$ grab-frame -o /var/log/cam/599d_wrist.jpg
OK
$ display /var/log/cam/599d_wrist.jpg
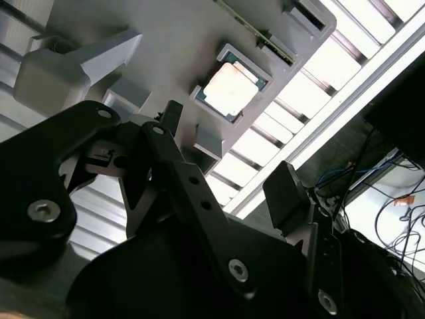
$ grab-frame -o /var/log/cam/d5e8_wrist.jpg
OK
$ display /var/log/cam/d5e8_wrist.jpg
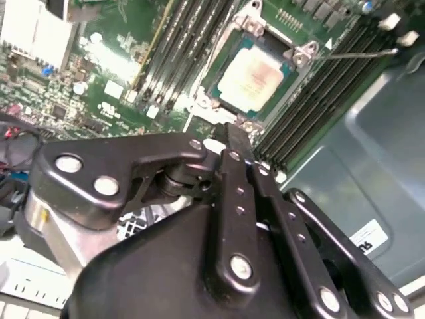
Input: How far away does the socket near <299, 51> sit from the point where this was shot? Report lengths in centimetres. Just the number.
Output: 20.5
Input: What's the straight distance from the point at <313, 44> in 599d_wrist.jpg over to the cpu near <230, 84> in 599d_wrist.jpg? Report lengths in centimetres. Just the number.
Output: 8.5
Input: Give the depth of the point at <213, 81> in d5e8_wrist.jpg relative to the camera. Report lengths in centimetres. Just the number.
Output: 22.0
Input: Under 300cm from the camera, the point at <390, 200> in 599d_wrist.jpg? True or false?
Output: True.
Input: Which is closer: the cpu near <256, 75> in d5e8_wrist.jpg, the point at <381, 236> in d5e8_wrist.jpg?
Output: point at <381, 236> in d5e8_wrist.jpg
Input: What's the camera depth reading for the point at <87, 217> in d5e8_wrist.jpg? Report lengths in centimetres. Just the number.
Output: 6.5
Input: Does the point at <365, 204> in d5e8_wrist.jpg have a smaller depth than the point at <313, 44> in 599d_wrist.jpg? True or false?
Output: True.
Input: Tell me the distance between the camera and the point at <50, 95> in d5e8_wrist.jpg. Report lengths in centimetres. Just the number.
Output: 22.9
